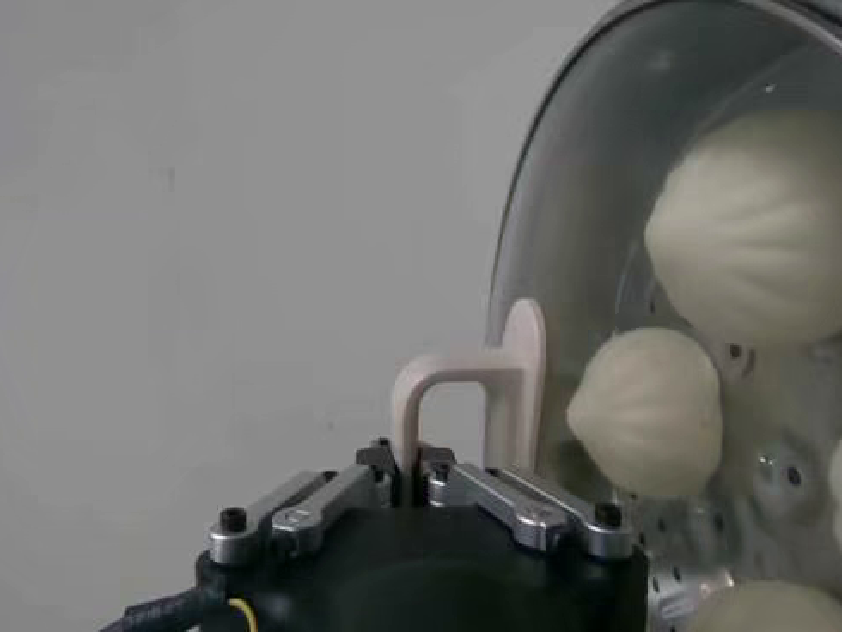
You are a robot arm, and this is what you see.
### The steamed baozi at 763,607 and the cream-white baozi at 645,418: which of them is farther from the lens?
The cream-white baozi.

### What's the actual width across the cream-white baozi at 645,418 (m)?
0.063 m.

